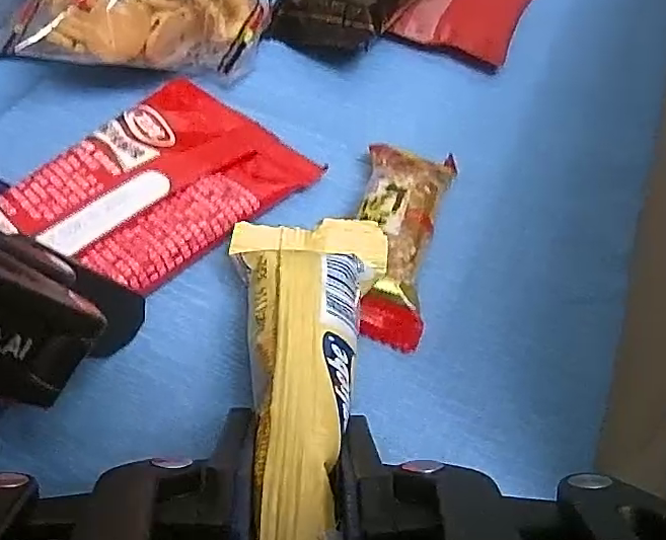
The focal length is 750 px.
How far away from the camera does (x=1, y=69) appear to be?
266 mm

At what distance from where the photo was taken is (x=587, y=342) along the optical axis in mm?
210

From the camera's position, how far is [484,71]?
28.5 centimetres

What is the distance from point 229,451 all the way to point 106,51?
6.33 inches

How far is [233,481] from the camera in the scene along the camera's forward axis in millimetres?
102

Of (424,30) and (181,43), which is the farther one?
(424,30)

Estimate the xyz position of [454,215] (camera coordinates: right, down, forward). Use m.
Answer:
(0.038, -0.017, 0.236)

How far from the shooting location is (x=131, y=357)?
19.3 cm

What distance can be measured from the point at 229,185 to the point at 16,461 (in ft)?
0.327

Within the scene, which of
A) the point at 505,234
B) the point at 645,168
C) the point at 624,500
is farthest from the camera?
the point at 645,168

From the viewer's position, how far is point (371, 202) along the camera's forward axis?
21.9 centimetres

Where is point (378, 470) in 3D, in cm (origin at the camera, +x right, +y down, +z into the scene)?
(0.7, 2.9, 10.8)

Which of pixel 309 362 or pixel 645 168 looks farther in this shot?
pixel 645 168

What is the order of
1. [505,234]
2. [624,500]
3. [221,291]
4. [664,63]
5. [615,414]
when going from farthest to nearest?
1. [664,63]
2. [505,234]
3. [221,291]
4. [615,414]
5. [624,500]

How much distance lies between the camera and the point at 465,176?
24.8cm

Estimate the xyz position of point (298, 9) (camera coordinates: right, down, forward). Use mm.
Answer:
(-13, -98, 274)

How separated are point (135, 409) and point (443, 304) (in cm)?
9.0

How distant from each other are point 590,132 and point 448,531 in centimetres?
22.1

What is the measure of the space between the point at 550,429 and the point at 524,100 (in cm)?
13.6

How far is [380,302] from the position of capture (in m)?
0.201

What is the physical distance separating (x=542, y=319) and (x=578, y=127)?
9.3 cm

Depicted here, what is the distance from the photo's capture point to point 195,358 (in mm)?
195
